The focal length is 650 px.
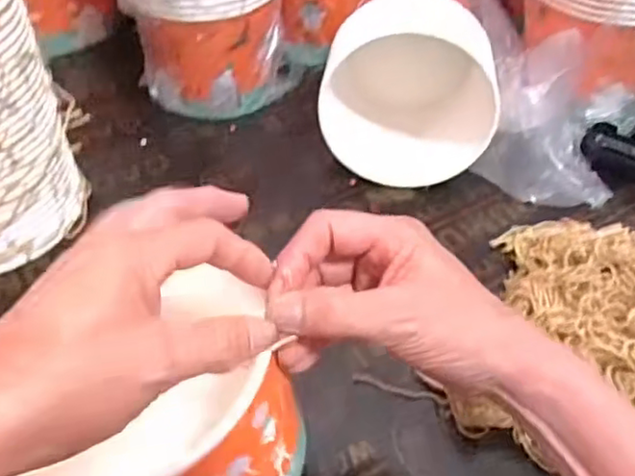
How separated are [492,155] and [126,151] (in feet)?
1.23

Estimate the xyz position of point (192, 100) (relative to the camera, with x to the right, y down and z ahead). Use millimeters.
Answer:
(-136, -151, 713)

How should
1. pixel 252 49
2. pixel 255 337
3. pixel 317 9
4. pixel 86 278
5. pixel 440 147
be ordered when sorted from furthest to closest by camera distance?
pixel 317 9, pixel 252 49, pixel 440 147, pixel 255 337, pixel 86 278

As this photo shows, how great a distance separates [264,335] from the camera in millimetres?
321

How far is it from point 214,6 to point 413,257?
0.38m

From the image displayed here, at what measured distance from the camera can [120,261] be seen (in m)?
0.28

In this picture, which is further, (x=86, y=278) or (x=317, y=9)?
(x=317, y=9)

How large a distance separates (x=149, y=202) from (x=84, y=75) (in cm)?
56.1

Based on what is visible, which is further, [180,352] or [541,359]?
[541,359]

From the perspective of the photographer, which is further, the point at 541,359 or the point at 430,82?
the point at 430,82

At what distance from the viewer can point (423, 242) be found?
347mm

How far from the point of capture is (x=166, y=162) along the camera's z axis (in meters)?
0.68

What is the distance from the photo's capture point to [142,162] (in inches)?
26.59

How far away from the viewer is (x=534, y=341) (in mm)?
341

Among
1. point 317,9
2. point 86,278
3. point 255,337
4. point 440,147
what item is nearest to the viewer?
point 86,278

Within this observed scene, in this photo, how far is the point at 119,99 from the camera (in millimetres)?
800

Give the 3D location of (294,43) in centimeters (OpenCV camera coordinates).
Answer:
(-2.8, -24.0, 79.7)

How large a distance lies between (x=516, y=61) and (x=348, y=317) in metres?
0.48

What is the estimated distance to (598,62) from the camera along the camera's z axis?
0.67 meters

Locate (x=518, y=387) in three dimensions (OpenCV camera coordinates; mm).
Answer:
(103, 77, 334)

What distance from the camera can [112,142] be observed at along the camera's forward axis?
69.7 centimetres

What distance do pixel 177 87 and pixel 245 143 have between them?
100 mm

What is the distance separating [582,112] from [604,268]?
0.830ft
